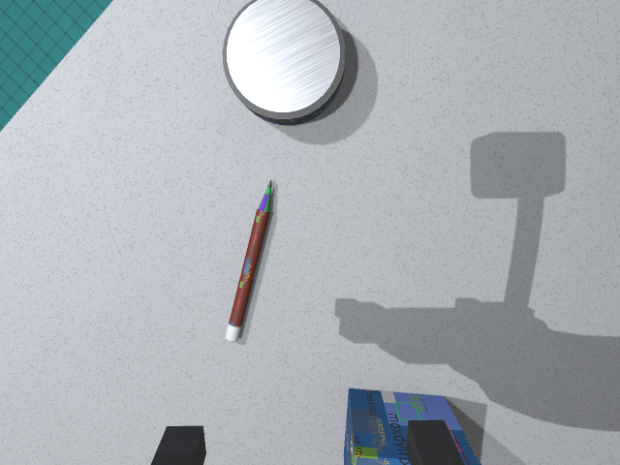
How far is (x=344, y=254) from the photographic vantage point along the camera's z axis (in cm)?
31.7

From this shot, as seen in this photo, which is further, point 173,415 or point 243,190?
point 173,415

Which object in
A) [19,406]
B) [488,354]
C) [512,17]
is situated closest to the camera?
[512,17]

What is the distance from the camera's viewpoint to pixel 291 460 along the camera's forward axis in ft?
1.109

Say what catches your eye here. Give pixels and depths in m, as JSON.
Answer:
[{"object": "pen", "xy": [249, 267], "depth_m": 0.311}, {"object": "can", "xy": [285, 59], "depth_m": 0.269}]

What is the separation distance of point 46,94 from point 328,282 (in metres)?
0.269

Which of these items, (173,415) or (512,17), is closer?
(512,17)

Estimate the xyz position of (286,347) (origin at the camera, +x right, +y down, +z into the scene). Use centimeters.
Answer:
(-2.0, 9.5, 32.7)

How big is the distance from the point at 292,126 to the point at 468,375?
0.802 ft

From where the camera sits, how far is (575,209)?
304mm

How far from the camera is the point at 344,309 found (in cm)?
32.2

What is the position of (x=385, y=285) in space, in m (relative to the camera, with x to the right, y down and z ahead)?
(0.060, 0.042, 0.318)

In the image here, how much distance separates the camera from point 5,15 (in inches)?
48.06

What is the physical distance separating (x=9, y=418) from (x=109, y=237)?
7.40 inches

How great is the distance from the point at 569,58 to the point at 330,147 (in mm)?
186

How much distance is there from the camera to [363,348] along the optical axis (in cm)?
32.4

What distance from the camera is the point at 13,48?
1.230 m

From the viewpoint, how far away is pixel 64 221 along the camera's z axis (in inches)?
12.79
